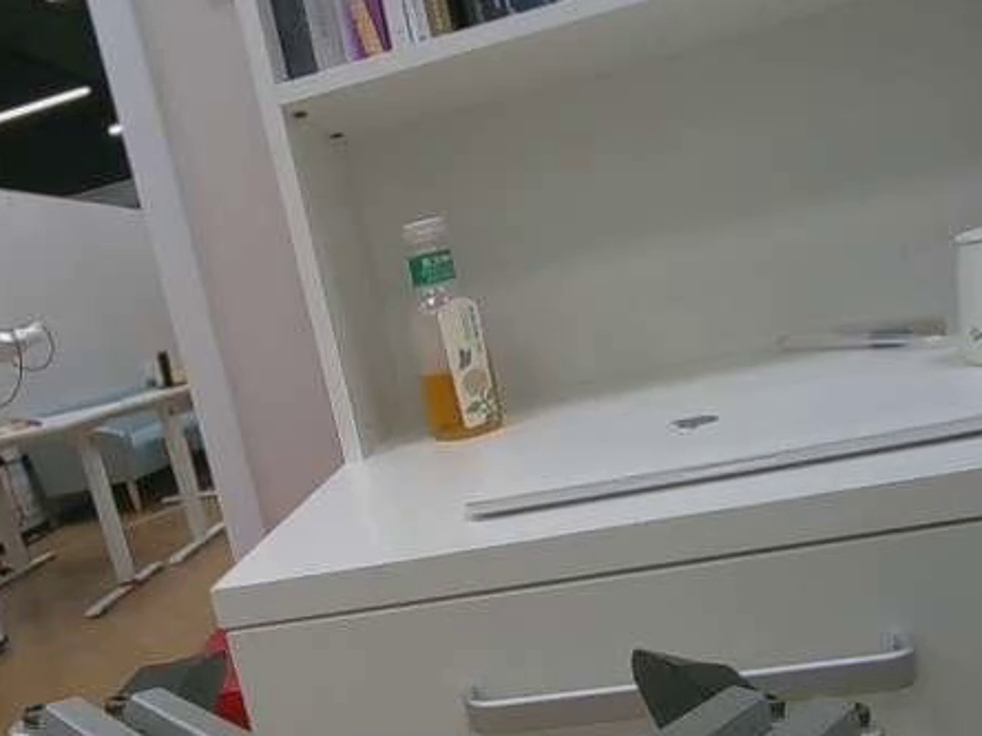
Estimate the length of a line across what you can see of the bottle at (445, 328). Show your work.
True size: about 6.0 cm
Opposite edges: (414, 334), (480, 323)
Apparent size = sqrt((480 - 414)^2 + (334 - 323)^2) = 67 px
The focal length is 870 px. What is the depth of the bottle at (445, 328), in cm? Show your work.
Depth = focal length * true size / apparent size = 870 * 6.0 / 67 = 77.9 cm
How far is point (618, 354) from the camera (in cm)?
97.0
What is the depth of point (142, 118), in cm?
100.9
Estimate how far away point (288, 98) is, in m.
0.744
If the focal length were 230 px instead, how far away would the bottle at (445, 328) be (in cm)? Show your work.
Depth = focal length * true size / apparent size = 230 * 6.0 / 67 = 20.6 cm
